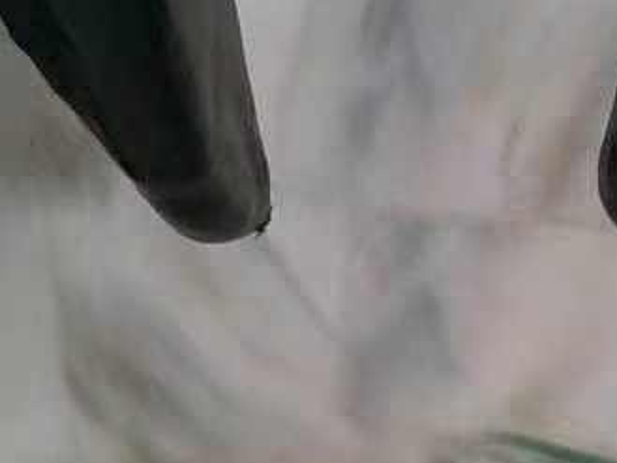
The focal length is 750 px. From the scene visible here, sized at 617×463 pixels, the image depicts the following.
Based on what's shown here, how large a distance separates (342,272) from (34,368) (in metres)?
0.345

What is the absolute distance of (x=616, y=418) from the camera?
2.560 ft

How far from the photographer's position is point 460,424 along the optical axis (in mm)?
795

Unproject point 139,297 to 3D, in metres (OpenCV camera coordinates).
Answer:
(-0.171, 0.068, 0.784)

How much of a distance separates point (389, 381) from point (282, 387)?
0.375 ft

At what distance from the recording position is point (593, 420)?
78.3cm

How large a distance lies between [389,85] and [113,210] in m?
0.301

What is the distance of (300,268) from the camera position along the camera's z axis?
0.754 meters

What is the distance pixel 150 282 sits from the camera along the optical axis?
77.8 cm

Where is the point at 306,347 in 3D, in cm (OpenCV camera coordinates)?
(-0.1, 12.2, 78.0)

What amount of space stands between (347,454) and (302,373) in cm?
11.1

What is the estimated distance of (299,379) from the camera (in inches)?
31.17

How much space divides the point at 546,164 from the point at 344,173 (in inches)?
7.63

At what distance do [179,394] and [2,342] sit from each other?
7.48 inches

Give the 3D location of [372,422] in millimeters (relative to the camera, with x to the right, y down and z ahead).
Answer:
(70, 209, 801)

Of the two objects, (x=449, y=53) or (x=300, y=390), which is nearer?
(x=449, y=53)

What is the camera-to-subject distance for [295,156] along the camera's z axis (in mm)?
713

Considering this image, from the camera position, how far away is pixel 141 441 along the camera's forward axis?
2.722ft

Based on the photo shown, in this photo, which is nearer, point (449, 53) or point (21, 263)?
point (449, 53)

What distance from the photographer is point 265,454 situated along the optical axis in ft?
2.701
